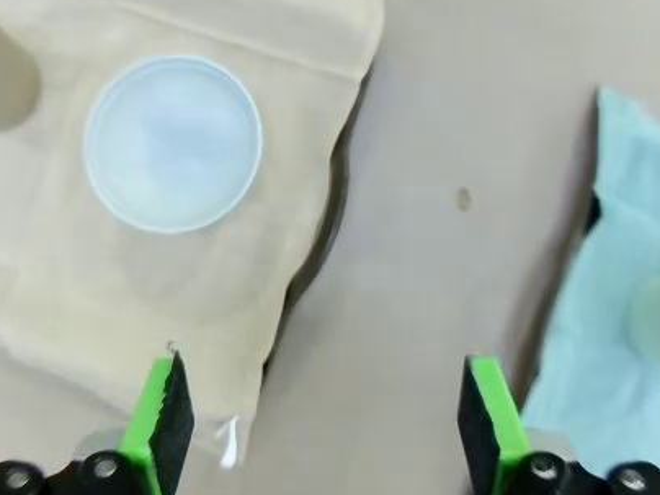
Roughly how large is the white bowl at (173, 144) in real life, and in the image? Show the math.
True span ≈ 12.3 cm
Edge pixels: (82, 145), (262, 145)
Apparent span = 262 − 82 = 180 px
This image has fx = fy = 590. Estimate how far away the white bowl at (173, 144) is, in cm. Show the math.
Depth = focal length × true span ÷ apparent span = 590 × 12.3 ÷ 180 = 40.3 cm
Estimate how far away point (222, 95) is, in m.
0.39
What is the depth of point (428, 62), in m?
0.42
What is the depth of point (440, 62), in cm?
42.2
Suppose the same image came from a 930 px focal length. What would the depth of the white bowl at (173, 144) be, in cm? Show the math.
Depth = focal length × true span ÷ apparent span = 930 × 12.3 ÷ 180 = 63.5 cm
